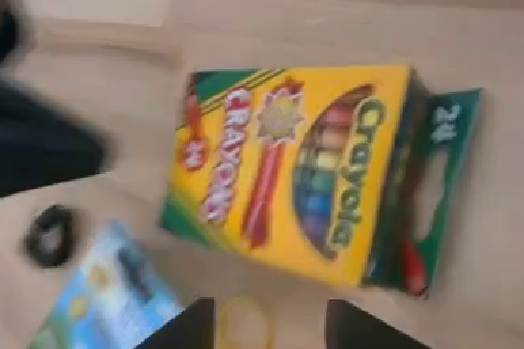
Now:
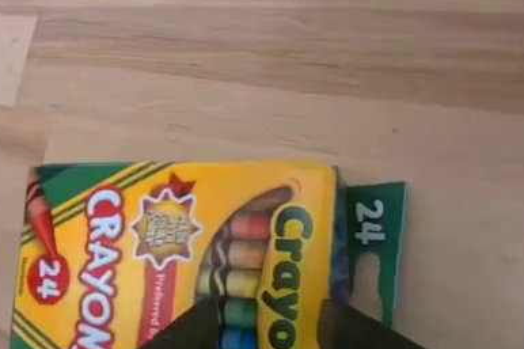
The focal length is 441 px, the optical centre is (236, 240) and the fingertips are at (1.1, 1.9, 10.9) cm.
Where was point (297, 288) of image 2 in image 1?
[367, 164]
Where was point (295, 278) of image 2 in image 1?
[366, 156]
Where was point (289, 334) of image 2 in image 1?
[356, 199]
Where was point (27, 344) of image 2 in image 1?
[174, 199]
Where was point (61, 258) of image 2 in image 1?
[205, 138]
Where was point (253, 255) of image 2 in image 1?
[338, 138]
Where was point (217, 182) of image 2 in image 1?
[320, 82]
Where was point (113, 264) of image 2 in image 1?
[240, 143]
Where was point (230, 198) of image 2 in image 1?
[327, 95]
